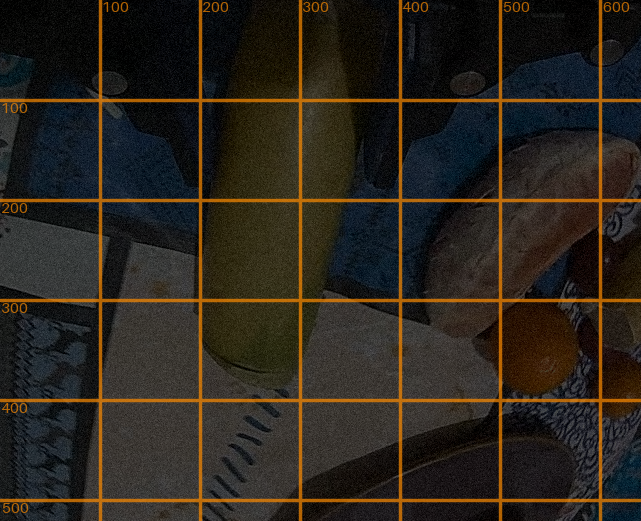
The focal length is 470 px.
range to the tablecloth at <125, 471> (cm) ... 17
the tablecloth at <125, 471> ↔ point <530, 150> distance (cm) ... 20
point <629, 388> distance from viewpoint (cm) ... 20
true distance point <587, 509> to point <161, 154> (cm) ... 37
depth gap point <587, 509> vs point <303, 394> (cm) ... 11
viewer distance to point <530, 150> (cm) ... 14
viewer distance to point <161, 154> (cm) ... 13
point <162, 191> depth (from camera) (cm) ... 13
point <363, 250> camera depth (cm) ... 16
